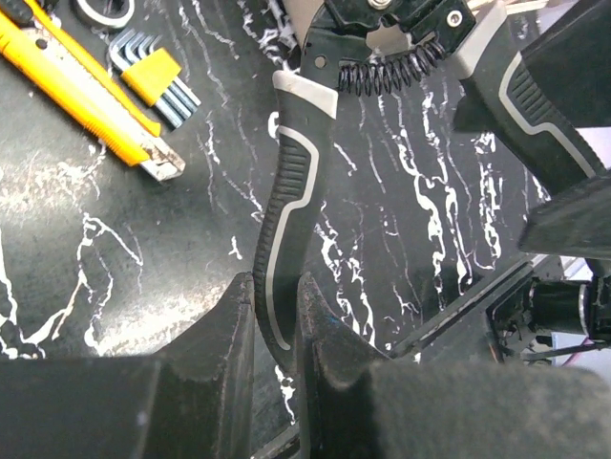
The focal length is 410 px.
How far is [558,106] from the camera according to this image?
16.7cm

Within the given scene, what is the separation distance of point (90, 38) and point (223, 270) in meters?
0.16

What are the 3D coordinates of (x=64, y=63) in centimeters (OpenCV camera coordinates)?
(-12.3, -8.5, 20.3)

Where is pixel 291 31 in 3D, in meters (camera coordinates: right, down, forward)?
(-0.011, -0.154, 0.320)

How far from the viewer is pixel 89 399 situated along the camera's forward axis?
0.03 m

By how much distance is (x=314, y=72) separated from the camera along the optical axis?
13.0cm

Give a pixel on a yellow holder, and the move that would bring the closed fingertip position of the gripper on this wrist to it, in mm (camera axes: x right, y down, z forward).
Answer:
[157,81], offset (-77, -107, 91)

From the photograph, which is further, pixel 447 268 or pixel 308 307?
pixel 447 268

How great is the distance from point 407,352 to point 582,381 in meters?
0.36

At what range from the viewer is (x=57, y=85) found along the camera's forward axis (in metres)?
0.20

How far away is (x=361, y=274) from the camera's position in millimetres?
346

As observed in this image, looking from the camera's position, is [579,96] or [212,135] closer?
[579,96]

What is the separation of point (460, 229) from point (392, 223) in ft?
0.36

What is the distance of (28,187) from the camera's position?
20.0 centimetres

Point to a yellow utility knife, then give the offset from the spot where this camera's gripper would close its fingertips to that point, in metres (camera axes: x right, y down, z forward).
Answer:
[66, 86], offset (-0.111, -0.092, 0.054)

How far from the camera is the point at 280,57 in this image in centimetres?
31.1

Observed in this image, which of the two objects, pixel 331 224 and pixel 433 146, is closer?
pixel 331 224

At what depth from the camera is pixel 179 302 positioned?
24.5cm

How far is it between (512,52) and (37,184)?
0.21 m
